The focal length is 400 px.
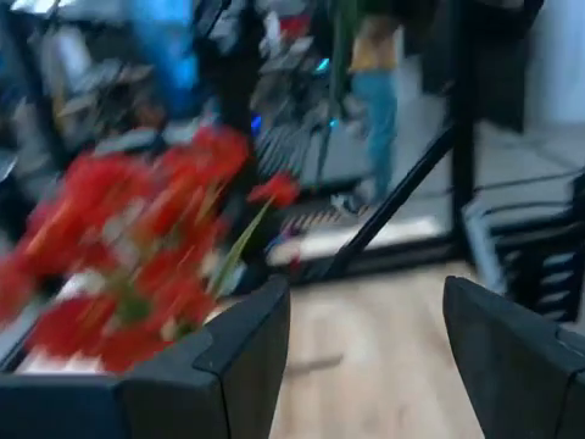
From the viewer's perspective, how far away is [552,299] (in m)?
0.672

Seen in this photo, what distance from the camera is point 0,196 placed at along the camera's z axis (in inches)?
52.42

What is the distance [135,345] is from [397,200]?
45.8 centimetres

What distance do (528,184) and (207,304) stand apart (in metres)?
3.072

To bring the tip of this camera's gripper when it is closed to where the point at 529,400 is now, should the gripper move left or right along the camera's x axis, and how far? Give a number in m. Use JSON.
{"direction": "right", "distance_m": 0.020}

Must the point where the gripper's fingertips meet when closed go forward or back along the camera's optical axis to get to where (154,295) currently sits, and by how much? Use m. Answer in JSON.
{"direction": "forward", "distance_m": 0.136}

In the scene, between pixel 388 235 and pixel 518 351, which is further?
pixel 388 235

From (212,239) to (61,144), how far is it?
86.9cm

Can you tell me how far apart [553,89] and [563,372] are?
13.501ft

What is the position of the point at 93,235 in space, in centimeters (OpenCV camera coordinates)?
(-11.5, 1.0, 24.1)

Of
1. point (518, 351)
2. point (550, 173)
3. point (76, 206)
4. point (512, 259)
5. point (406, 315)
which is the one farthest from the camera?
point (550, 173)

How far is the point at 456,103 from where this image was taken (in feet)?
1.785

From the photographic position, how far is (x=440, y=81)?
54.3 cm

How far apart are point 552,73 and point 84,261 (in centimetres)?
403.5

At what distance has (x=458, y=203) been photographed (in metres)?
0.610

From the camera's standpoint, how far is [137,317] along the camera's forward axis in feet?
0.790

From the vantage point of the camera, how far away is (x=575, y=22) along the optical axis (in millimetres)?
3018

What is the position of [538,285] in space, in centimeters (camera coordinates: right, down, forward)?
(43.8, 11.8, 65.9)

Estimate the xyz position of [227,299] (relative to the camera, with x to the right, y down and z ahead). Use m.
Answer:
(-0.109, 0.136, 0.686)

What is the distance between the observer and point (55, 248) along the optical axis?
0.776 feet

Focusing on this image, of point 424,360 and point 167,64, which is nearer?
point 424,360

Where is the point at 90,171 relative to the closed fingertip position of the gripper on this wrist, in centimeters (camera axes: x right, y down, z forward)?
(-13.3, -4.7, 12.5)

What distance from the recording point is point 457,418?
0.396 meters

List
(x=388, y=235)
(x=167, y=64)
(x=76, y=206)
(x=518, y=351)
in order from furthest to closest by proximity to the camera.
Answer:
(x=167, y=64) > (x=388, y=235) > (x=76, y=206) > (x=518, y=351)

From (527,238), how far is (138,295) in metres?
0.638

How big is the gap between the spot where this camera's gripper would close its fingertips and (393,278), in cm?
56.1

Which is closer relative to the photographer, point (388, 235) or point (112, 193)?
point (112, 193)
